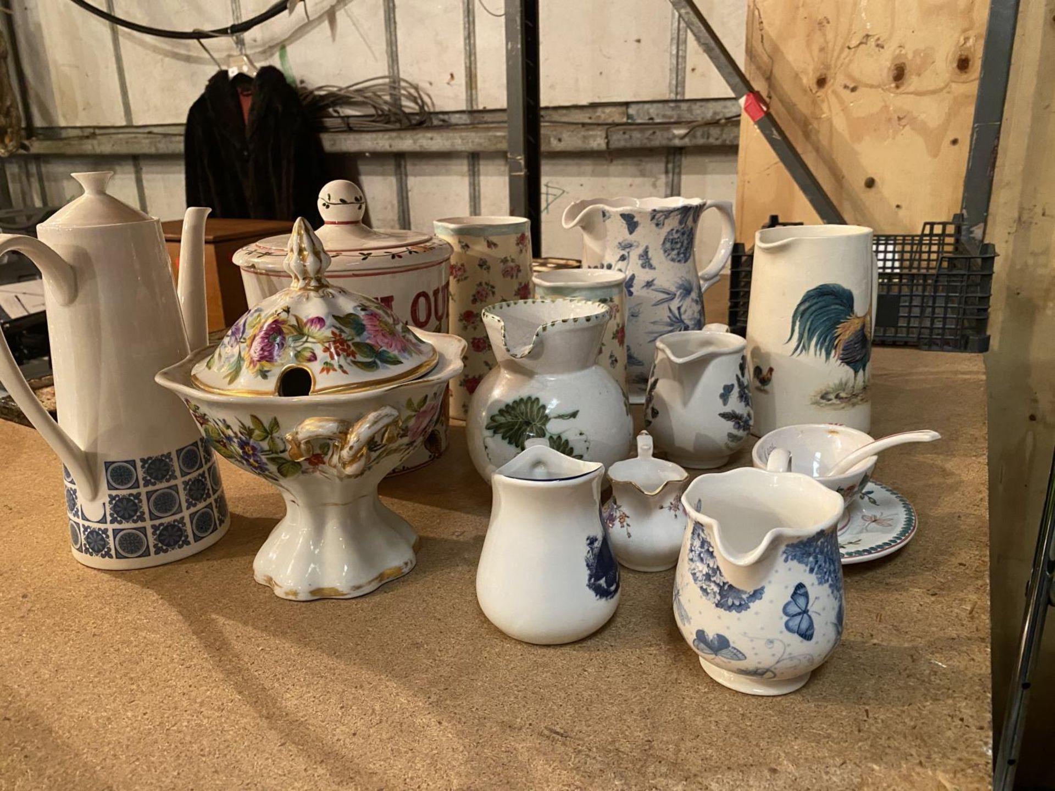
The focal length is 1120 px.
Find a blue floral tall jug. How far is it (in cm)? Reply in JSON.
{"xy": [651, 265], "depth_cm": 110.8}
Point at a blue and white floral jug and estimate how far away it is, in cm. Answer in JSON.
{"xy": [761, 578], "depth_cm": 68.2}
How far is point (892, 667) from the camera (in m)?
0.724
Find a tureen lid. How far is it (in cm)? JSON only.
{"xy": [314, 338], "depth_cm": 76.4}
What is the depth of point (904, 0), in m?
1.564
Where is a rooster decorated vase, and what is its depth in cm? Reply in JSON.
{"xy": [810, 326], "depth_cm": 98.2}
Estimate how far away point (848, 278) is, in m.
0.970
